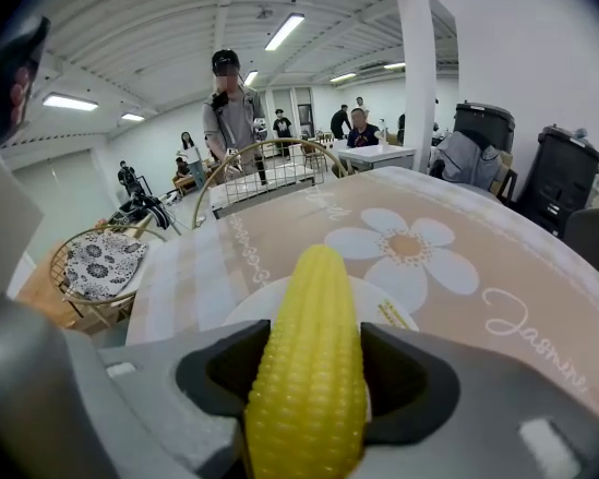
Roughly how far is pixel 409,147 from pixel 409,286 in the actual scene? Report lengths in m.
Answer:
1.92 m
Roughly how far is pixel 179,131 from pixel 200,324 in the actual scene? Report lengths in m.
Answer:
6.24 m
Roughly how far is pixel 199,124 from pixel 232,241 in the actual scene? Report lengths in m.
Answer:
5.98 m
